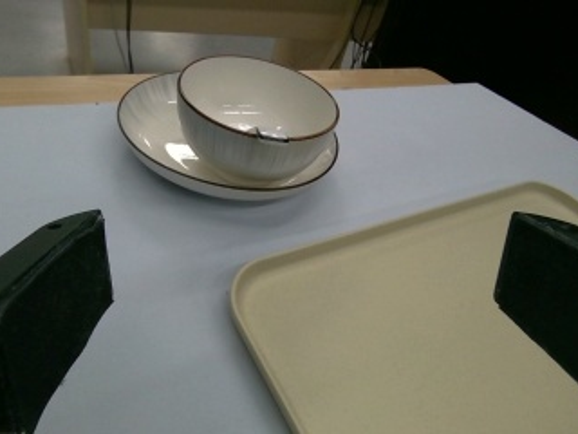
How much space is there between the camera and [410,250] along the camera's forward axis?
0.973 ft

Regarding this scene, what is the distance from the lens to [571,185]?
0.462m

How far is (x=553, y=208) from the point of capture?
15.85 inches

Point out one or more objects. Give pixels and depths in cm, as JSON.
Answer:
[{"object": "plate", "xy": [150, 136], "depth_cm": 30.9}, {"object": "tray", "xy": [421, 326], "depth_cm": 24.9}, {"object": "bowl", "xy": [259, 113], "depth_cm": 31.8}]

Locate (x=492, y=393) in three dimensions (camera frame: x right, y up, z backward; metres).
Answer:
(0.114, -0.099, -0.228)

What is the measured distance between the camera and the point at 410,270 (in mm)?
281

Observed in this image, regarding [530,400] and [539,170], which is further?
[539,170]

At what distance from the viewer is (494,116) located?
56.8cm

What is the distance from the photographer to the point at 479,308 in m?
0.273

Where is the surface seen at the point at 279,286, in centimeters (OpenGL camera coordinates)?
(-0.7, -4.3, -24.2)

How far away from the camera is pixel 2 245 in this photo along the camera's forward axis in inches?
8.51

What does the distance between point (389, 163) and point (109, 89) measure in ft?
1.008

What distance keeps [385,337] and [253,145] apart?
13.9 centimetres

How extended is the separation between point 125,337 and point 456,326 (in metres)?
0.200

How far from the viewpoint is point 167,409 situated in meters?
0.177

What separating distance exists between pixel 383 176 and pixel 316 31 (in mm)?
1586

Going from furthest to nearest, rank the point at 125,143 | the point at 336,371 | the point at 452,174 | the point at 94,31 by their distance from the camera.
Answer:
the point at 94,31 → the point at 452,174 → the point at 125,143 → the point at 336,371

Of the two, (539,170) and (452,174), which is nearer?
(452,174)
